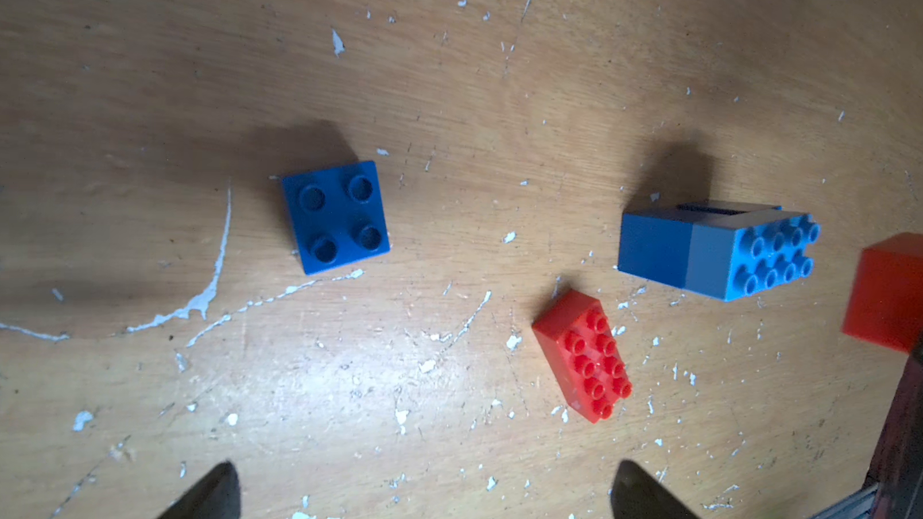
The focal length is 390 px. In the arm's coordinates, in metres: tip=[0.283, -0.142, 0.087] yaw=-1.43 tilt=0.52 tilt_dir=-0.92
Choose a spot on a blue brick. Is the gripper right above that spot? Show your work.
Blue brick: pixel (333, 198)
Going straight down, the gripper lands at: (332, 350)
Offset right in the picture ≈ -0.002 m
Offset up in the picture ≈ 0.062 m
Picture right, in the arm's axes = (cos(yaw), sin(yaw)) = (cos(-1.43), sin(-1.43)) = (0.140, -0.990)
Picture up, in the arm's axes = (-sin(yaw), cos(yaw)) = (0.990, 0.140)
Move = offset right × picture right + offset up × picture up = -0.002 × (0.140, -0.990) + 0.062 × (0.990, 0.140) = (0.061, 0.011) m
Target = tip + move = (0.283, -0.142) + (0.061, 0.011) = (0.344, -0.131) m
Length of the move = √(0.061² + 0.011²) = 0.062 m
Lined up (within 0.02 m)? 0.062 ≥ 0.02, so no
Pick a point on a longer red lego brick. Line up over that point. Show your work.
Longer red lego brick: pixel (578, 344)
Going straight down, the gripper lands at: (332, 350)
Offset right in the picture ≈ 0.121 m
Offset up in the picture ≈ -0.013 m
Picture right, in the arm's axes = (cos(yaw), sin(yaw)) = (cos(-1.43), sin(-1.43)) = (0.140, -0.990)
Picture up, in the arm's axes = (-sin(yaw), cos(yaw)) = (0.990, 0.140)
Move = offset right × picture right + offset up × picture up = 0.121 × (0.140, -0.990) + (-0.013) × (0.990, 0.140) = (0.004, -0.122) m
Target = tip + move = (0.283, -0.142) + (0.004, -0.122) = (0.287, -0.264) m
Length of the move = √(0.004² + (-0.122)²) = 0.122 m
Lined up to begin with (within 0.02 m)? 0.122 ≥ 0.02, so no
